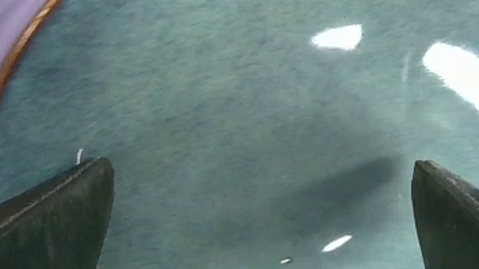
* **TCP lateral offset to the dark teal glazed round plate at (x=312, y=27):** 15 millimetres right.
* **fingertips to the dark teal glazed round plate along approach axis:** 29 millimetres.
